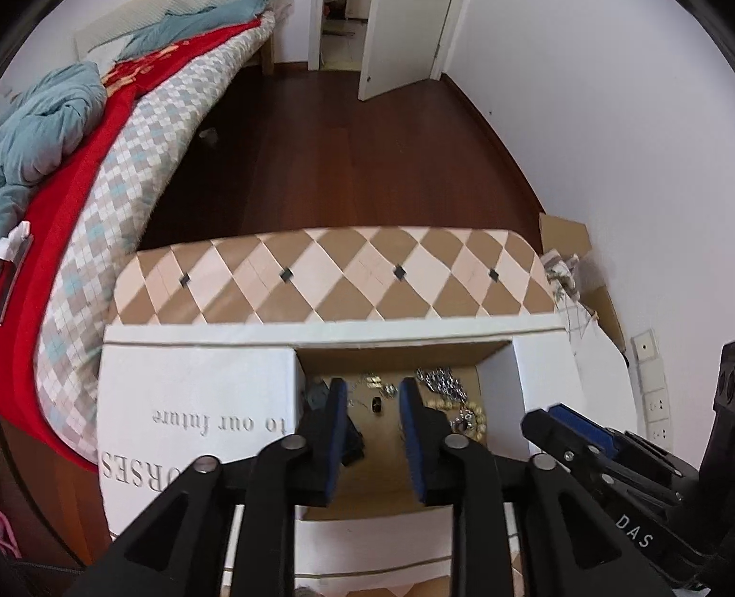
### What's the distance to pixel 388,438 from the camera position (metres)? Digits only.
0.240

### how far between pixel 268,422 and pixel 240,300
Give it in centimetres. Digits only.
12.6

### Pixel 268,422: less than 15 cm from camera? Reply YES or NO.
NO

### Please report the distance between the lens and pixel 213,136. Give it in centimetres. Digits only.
106.4

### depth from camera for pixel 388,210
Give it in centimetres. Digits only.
97.8

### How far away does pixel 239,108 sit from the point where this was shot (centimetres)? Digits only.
122.8

